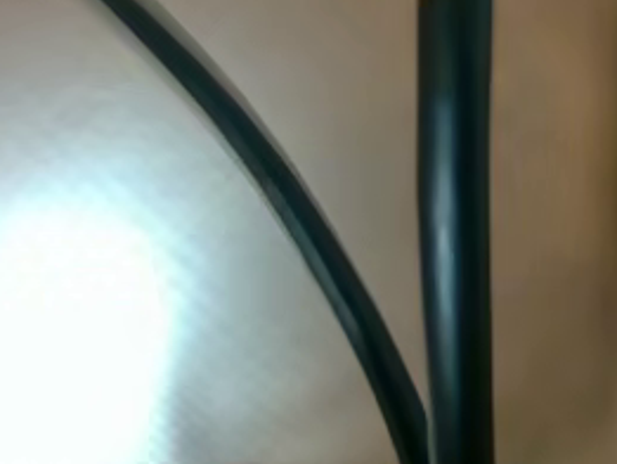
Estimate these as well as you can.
range to point (147, 81) (inches)	7
direct distance point (313, 339)–point (147, 81) (inches)	3
point (398, 282) camera distance (inches)	7
point (313, 339) camera range (inches)	8
